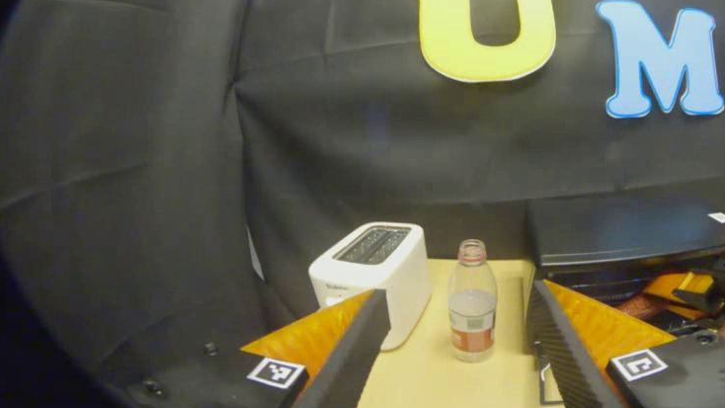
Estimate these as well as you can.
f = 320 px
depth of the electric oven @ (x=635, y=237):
30.6 centimeters
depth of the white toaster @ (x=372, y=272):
43.4 centimeters
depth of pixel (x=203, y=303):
68.8 centimeters
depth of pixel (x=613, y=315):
8.9 centimeters
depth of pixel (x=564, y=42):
48.8 centimeters
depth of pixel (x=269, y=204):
89.8 centimeters
